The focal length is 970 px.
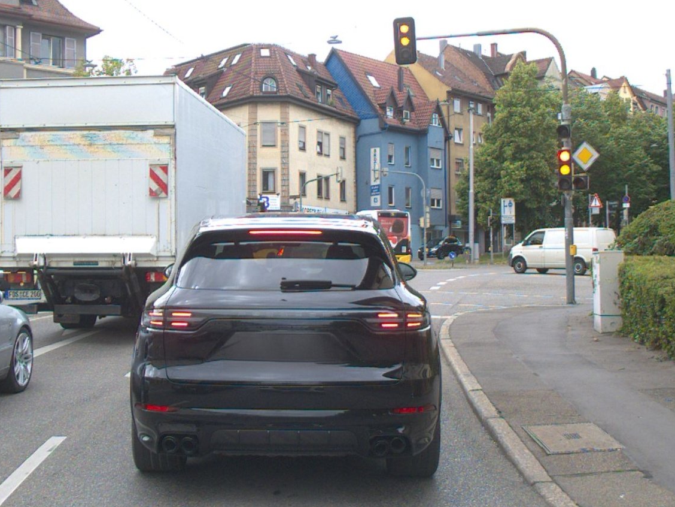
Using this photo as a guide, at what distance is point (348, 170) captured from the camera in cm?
7809

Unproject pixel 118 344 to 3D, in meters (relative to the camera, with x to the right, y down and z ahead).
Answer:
(-3.12, 1.23, 13.60)

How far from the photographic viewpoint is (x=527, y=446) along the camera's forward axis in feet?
23.1

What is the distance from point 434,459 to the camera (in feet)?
19.8

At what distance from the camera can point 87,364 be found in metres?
11.2

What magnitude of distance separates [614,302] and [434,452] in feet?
26.8

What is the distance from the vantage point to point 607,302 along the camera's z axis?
1322cm

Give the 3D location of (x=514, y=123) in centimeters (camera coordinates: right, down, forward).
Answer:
(1168, -820, 6484)

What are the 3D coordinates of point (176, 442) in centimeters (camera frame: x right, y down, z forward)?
(-93, 103, 552)

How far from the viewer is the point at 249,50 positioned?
7318 cm

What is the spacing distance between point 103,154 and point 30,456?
7.01m

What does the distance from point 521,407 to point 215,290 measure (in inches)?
144

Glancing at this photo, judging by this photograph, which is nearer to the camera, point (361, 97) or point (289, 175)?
point (289, 175)

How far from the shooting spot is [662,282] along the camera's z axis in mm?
10287

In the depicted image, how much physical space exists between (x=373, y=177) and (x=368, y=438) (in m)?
73.6

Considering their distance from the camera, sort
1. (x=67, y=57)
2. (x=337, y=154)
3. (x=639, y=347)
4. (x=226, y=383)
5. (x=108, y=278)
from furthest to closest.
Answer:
1. (x=337, y=154)
2. (x=67, y=57)
3. (x=108, y=278)
4. (x=639, y=347)
5. (x=226, y=383)

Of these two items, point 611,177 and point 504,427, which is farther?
point 611,177

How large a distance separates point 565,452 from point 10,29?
52529mm

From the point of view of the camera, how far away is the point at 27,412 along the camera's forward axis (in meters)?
8.26

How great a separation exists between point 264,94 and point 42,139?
56562 mm

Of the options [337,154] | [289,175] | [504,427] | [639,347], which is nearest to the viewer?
[504,427]

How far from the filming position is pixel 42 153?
13092 millimetres

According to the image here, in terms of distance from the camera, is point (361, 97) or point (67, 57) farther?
point (361, 97)
